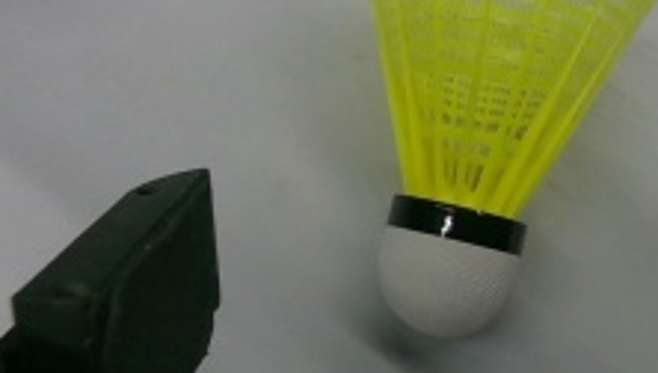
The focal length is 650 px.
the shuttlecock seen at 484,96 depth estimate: 4.3 inches
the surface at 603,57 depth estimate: 4.3 inches
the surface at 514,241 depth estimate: 4.4 inches
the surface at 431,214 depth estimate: 4.4 inches
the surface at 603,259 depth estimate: 5.2 inches
